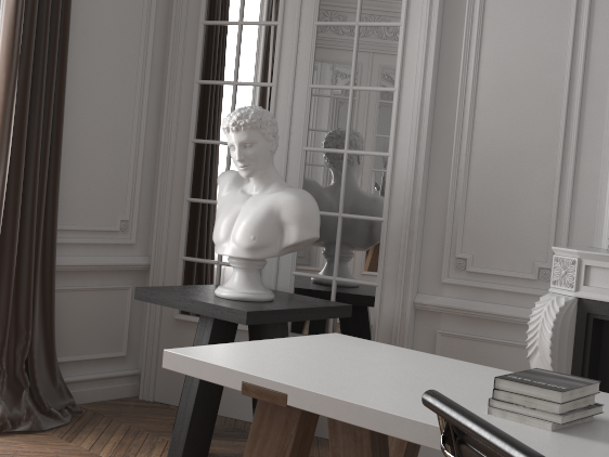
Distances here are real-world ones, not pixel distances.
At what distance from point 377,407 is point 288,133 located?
276cm

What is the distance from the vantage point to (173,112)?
17.7ft

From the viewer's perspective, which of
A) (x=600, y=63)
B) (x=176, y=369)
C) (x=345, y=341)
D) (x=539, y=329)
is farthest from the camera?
(x=600, y=63)

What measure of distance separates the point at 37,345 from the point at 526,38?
289 cm

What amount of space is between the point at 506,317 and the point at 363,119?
4.03 ft

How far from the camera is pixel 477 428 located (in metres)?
1.75

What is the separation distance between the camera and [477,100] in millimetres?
4765

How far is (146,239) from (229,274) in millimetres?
599

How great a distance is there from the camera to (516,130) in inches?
184

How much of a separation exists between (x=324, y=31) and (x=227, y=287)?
1.49m

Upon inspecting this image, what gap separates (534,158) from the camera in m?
4.65

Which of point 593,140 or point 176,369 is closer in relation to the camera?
point 176,369

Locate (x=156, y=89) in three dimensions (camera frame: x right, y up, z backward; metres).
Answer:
(-0.86, 0.81, -5.49)

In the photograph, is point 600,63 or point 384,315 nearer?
point 600,63

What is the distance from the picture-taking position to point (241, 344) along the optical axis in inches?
130

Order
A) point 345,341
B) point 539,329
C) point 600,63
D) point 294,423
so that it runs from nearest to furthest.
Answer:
point 294,423 → point 345,341 → point 539,329 → point 600,63

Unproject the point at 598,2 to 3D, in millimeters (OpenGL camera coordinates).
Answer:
(1380, 1062, -4520)

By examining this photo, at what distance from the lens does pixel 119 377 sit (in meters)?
5.46

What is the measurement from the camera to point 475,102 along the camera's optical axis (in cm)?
477

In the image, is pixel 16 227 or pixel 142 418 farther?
pixel 142 418

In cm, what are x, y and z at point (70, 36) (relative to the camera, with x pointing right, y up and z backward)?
(-124, 102, -500)

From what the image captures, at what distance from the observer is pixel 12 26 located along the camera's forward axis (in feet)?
15.1

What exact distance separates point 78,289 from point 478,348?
2.15m
